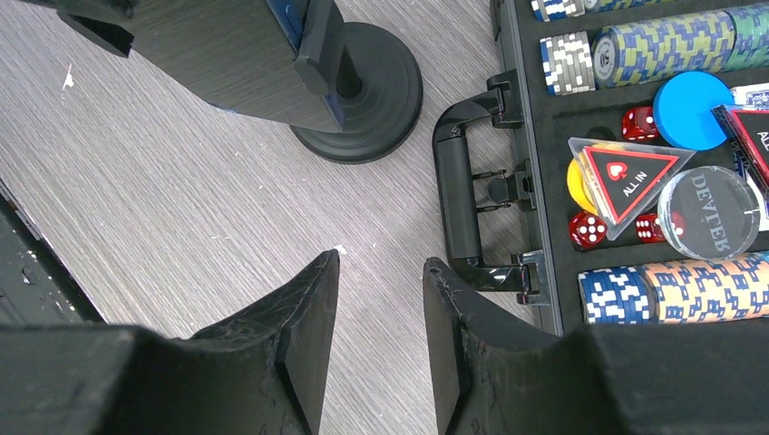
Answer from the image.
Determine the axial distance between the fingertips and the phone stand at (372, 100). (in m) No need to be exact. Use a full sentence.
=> For the fingertips to be even with the phone stand at (372, 100), the arm must advance 0.18 m.
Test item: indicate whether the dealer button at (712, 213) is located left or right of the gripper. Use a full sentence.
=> Compared with the jaws, the dealer button at (712, 213) is off to the right.
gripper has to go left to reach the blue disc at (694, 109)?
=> No.
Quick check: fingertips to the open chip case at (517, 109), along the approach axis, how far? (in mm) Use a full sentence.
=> Ignoring sideways offset, the open chip case at (517, 109) is ahead of the fingertips along the gripper's axis by 138 mm.
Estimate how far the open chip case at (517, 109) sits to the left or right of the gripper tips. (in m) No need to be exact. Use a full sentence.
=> Seen from the wrist camera, the open chip case at (517, 109) is offset from the fingertips by 0.09 m to the right.
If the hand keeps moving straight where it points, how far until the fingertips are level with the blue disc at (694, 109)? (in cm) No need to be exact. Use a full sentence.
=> Looking down the gripper's axis, the fingertips are behind the blue disc at (694, 109) by 12 cm.
